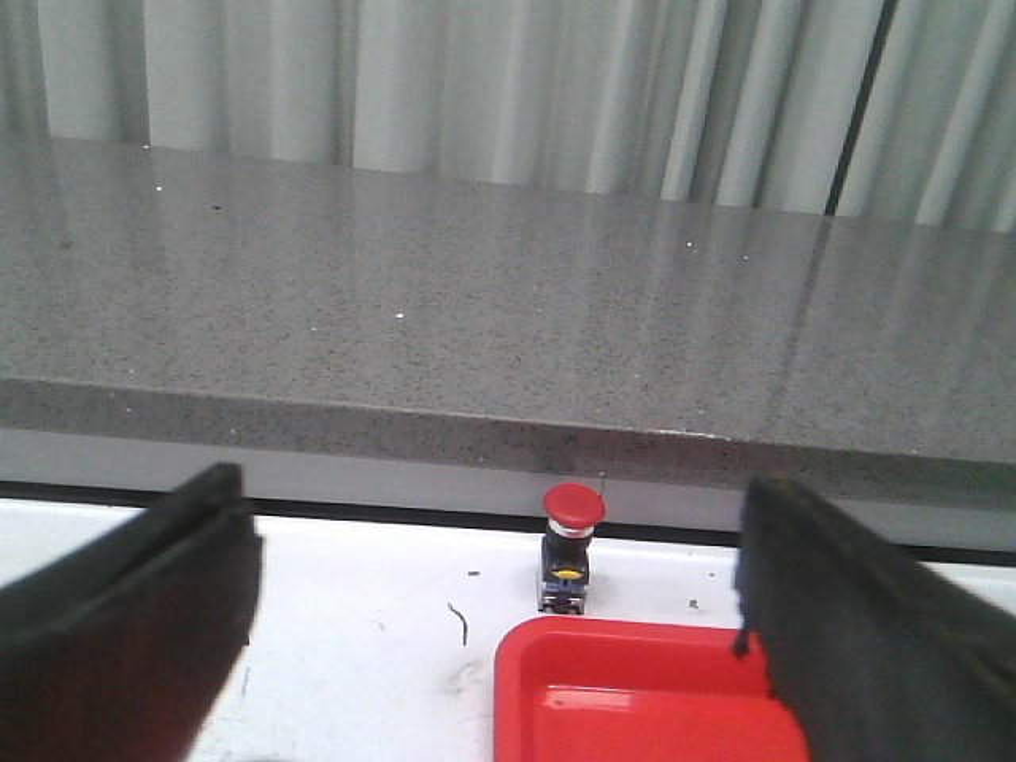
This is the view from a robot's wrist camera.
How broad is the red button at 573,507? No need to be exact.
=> 36mm
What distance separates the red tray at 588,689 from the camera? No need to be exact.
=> 445mm
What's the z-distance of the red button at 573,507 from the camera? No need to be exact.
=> 477mm
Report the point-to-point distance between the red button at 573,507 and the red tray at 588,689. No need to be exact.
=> 102mm
